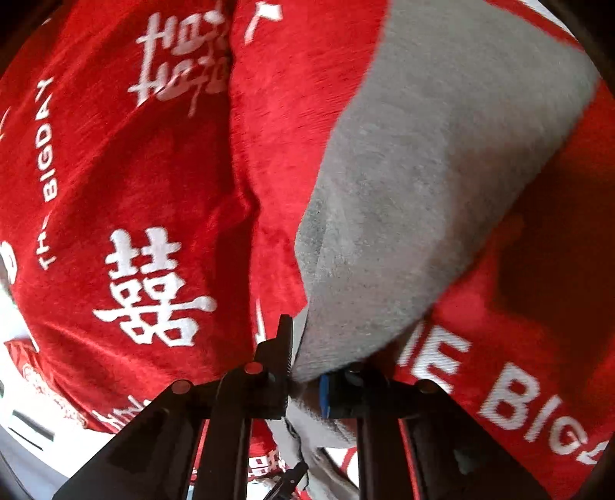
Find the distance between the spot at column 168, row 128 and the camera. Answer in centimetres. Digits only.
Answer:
21.5
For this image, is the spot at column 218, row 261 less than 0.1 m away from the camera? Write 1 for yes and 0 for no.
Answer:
0
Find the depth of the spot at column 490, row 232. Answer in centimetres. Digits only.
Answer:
7.0
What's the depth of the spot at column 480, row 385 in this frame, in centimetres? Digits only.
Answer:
8.1
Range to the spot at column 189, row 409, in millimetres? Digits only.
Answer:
62
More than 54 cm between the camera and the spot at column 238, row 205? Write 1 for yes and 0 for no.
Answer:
0
